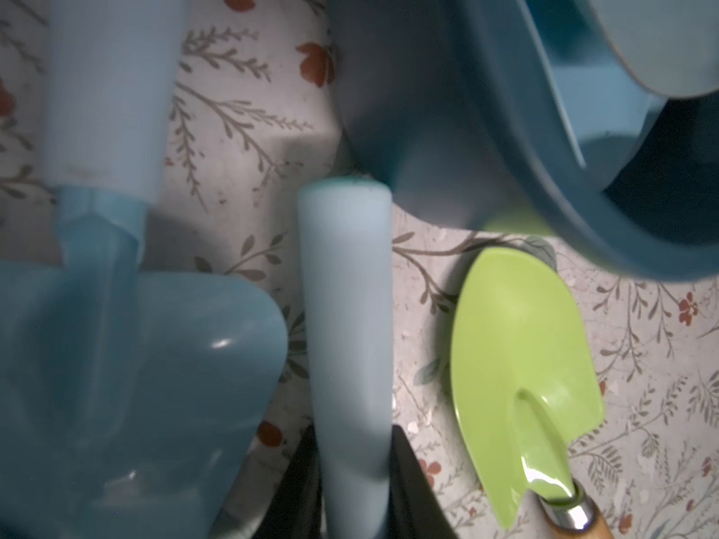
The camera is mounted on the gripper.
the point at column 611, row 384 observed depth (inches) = 6.1
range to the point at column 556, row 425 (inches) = 5.3
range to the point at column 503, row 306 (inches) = 4.7
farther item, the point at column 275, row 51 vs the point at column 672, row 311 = point at column 672, row 311
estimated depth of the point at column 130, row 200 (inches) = 2.2
